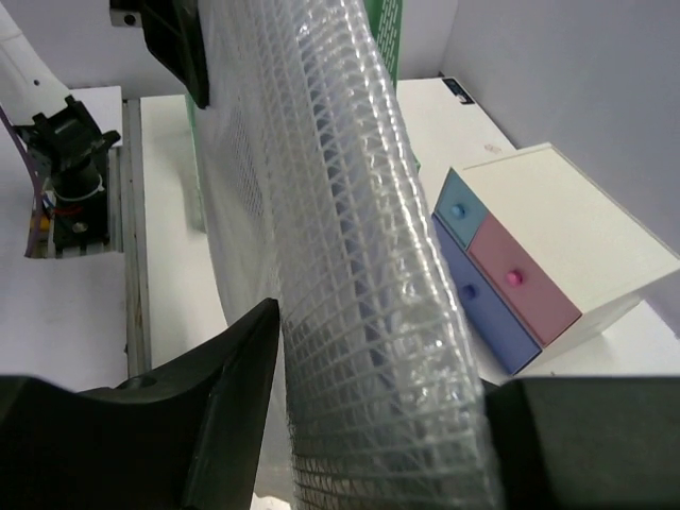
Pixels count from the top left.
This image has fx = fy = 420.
> camera to the point at (453, 58) distance pls
Report lengths in cm.
Roughly 98.6 cm from the viewpoint.
> Work out how far the point at (532, 296) is from the camera's viewpoint. Report lengths in cm.
Depth: 45.6 cm.
> For the point at (419, 30) and the point at (100, 138), how much farther from the camera is the first? Report lengths in cm.
The point at (419, 30) is 38.3 cm farther back.
> farther from camera: the point at (247, 469) or the point at (48, 310)?
Probably the point at (48, 310).
> What's the range from the camera to the point at (41, 179)? Report lengths in cm.
It's 57.2 cm away.
